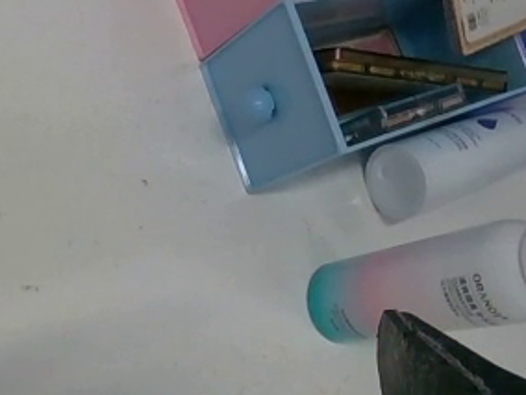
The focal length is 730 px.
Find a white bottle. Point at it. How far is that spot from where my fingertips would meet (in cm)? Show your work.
Where the fingertips would meet: at (176, 322), depth: about 14.9 cm
White bottle: at (504, 271), depth: about 28.9 cm
Forward = object depth - fingertip depth = 28.9 - 14.9 = 14.0 cm
Right of the fingertips: about 12.5 cm
Down from the fingertips: about -0.4 cm
Total distance = sqrt(forward^2 + right^2 + down^2) = sqrt(14.0^2 + 12.5^2 + (-0.4)^2) = 18.8 cm
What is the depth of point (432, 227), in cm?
45.3
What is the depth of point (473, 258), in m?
0.300
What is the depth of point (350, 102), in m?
0.390
